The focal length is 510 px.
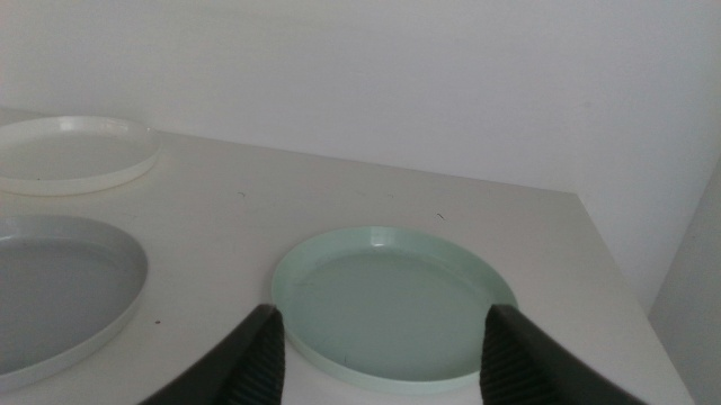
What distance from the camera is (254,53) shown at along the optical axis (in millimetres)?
611

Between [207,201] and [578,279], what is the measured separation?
0.36 m

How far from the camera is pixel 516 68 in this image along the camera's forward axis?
1.912ft

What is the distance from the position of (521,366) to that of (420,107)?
0.54 metres

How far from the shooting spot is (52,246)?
417mm

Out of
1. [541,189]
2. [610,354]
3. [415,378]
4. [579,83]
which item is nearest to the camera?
[415,378]

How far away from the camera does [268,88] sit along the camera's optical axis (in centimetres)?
62.8

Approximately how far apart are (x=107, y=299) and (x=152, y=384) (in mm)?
89

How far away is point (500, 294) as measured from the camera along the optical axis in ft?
1.39

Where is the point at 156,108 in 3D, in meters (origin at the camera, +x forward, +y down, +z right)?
(0.661, -0.120, -0.264)

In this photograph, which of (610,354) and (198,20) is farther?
(198,20)

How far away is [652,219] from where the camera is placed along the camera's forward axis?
2.114ft

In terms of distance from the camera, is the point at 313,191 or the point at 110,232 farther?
the point at 313,191

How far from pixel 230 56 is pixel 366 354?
16.42 inches

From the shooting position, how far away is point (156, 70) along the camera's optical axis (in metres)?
0.64

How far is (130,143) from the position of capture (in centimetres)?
60.2

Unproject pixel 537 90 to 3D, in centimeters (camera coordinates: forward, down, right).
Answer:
(59.1, -12.8, 20.5)

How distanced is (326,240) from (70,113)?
437 mm

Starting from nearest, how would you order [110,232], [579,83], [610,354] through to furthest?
[610,354] < [110,232] < [579,83]

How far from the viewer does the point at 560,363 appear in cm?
8.8

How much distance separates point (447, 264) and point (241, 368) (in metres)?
0.39

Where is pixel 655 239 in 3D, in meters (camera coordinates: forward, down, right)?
(0.656, 0.048, 0.377)

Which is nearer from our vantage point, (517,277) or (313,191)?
(517,277)
